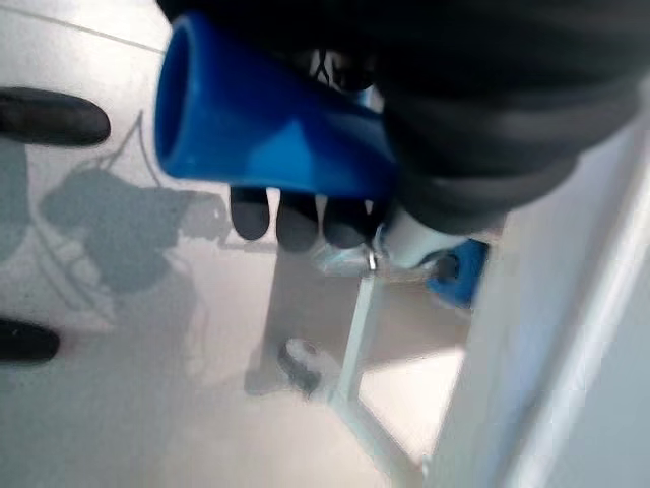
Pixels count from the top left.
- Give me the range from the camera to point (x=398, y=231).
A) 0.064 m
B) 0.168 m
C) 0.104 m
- C)
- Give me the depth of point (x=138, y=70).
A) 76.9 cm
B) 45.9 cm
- B)
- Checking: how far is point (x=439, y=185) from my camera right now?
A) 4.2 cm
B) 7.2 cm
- B)
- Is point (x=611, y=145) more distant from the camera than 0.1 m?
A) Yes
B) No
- A)
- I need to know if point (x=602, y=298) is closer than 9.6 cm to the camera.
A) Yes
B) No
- B)
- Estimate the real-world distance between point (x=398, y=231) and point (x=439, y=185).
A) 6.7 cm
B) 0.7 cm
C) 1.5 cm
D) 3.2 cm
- D)
